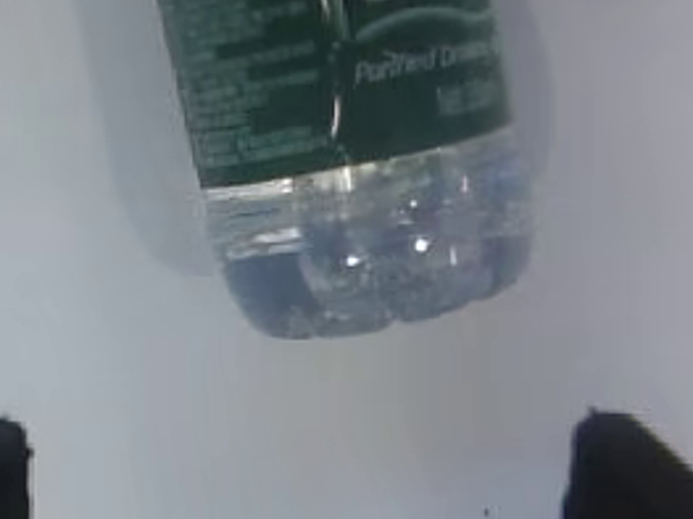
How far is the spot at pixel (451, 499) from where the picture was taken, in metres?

Approximately 0.285 m.

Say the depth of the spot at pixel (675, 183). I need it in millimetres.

Its depth is about 281 mm.

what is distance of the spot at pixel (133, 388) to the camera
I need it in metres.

I'd say 0.272 m.

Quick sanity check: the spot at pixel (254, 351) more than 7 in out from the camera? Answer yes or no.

Yes.

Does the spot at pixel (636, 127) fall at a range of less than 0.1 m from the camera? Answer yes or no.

No.

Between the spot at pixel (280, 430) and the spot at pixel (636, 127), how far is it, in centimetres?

Roughly 9.9 cm.

